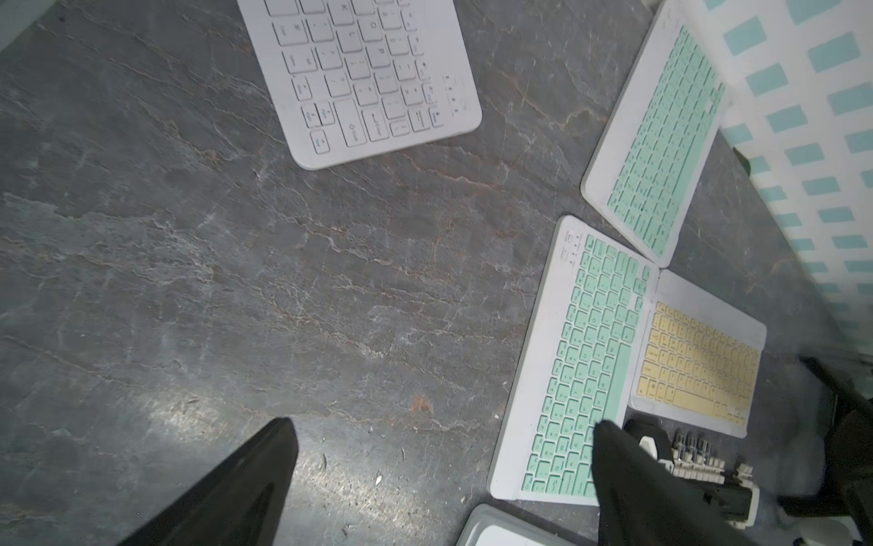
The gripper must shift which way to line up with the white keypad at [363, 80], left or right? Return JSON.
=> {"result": "left"}
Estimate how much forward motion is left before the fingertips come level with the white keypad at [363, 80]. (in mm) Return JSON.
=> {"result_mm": 187}
